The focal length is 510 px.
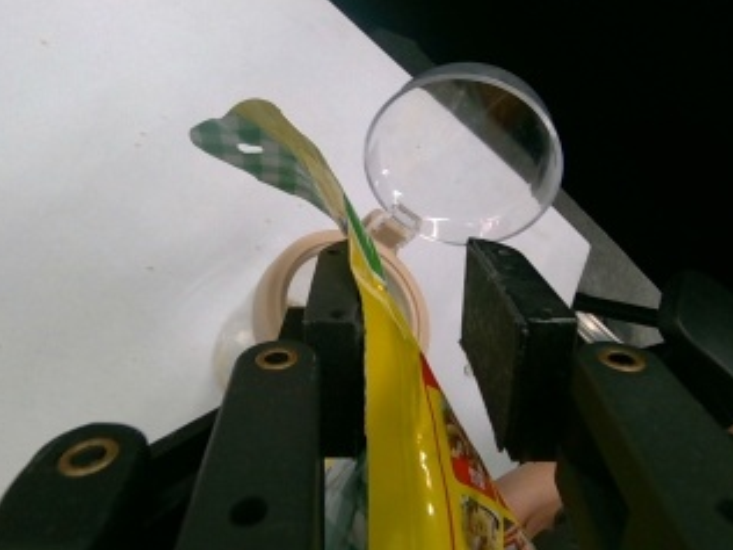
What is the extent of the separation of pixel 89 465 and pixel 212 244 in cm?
25.1

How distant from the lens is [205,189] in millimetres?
310

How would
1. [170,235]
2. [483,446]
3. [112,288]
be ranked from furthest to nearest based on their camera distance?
[483,446] > [170,235] > [112,288]

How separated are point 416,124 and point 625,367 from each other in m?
0.154

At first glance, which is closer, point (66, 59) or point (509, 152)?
point (509, 152)

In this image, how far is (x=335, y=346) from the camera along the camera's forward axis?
0.264 ft

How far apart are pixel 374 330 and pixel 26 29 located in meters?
0.328

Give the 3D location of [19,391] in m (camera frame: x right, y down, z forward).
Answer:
(-0.158, 0.053, 0.227)

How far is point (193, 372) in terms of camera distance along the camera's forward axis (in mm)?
267

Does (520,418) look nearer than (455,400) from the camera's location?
Yes

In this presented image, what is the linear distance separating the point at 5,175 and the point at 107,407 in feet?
0.432

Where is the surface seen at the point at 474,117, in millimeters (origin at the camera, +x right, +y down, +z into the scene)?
(43, -62, 199)

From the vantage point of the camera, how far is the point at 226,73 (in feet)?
1.152

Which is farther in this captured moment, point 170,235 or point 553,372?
point 170,235

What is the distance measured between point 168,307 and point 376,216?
0.124 m

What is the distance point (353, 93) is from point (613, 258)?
4.465 ft

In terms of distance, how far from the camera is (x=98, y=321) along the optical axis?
0.254m

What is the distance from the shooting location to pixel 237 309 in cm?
29.2

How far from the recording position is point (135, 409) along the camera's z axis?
0.247 metres

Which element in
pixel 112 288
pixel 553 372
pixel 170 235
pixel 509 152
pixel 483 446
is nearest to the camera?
pixel 553 372

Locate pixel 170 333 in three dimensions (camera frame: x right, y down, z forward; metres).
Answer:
(-0.105, 0.031, 0.269)

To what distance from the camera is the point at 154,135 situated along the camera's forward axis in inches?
12.08

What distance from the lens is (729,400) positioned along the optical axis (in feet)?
1.280
